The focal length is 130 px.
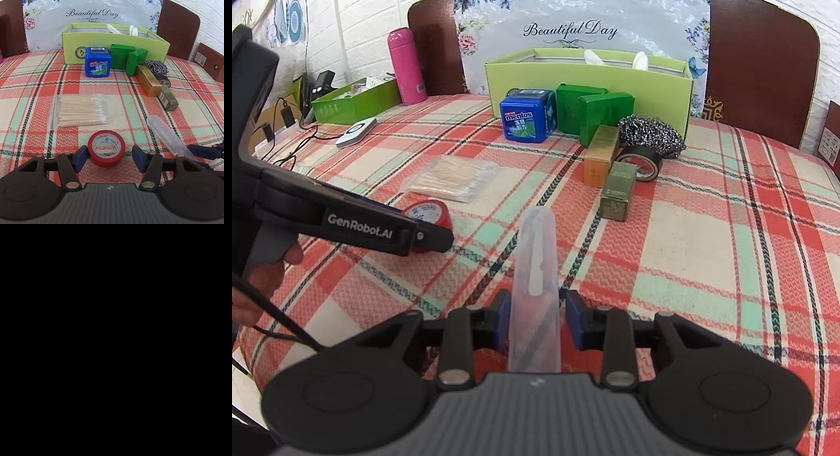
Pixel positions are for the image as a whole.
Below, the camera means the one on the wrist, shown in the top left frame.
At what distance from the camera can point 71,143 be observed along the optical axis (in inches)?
6.65

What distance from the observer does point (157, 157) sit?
0.09 meters

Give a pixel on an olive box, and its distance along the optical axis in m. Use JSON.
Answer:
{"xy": [168, 100], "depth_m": 0.229}

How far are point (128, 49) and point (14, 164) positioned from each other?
12.47 inches

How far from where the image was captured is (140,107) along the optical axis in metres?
0.23

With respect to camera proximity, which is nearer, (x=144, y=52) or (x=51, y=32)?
(x=144, y=52)

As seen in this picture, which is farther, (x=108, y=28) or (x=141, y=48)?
(x=108, y=28)

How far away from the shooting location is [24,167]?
0.220ft

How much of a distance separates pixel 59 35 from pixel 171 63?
16.11 inches

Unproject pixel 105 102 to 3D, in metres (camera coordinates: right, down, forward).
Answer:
(-0.012, -0.018, 0.231)

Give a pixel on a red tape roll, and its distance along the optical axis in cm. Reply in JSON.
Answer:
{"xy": [106, 148], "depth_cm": 16.4}

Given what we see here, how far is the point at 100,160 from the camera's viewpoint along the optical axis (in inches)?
5.26

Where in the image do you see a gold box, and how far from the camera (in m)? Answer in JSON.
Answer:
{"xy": [148, 82], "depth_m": 0.250}

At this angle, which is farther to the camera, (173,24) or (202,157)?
(173,24)

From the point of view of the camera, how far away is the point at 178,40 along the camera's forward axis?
0.43 metres

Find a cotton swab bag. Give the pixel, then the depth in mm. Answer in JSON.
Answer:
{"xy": [81, 112], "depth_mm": 208}

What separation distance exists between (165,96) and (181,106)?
58 millimetres

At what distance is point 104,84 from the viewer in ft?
0.87

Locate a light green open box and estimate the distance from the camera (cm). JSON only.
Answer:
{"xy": [97, 39], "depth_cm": 26.6}

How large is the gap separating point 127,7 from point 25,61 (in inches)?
14.87

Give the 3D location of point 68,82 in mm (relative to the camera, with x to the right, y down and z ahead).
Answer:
(-93, -63, 256)

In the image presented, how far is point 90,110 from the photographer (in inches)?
8.40
